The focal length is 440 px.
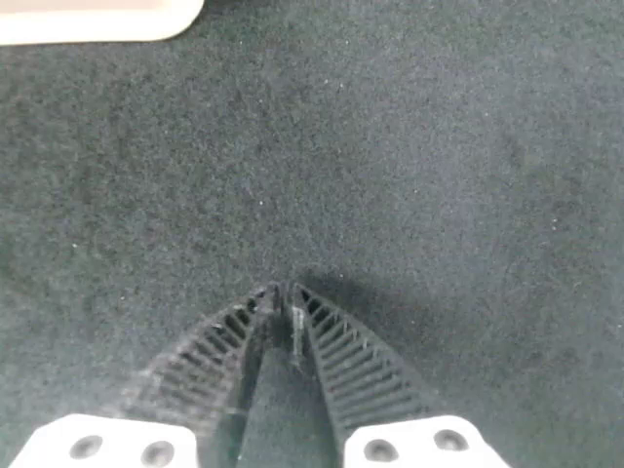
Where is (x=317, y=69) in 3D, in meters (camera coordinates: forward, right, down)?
(0.135, 0.003, -0.048)

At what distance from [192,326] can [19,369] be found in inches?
1.96

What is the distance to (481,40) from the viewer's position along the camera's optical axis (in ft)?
0.461

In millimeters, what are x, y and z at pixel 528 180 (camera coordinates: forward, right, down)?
(138, 69, -15)

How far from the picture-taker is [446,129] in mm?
137

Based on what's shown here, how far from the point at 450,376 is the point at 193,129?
0.349 feet

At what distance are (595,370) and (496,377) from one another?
3.1cm

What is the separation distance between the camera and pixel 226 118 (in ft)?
0.428

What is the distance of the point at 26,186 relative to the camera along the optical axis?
0.124 metres

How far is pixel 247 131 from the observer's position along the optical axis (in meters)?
0.131

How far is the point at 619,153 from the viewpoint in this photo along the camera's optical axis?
5.57 inches

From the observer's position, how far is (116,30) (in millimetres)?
125

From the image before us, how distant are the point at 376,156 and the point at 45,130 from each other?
96 mm

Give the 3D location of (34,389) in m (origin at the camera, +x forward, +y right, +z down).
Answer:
(0.126, -0.077, 0.046)

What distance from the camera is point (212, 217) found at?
0.422 feet

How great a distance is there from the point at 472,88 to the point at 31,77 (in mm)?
131

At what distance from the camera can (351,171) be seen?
0.133 meters

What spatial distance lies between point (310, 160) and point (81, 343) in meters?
0.084
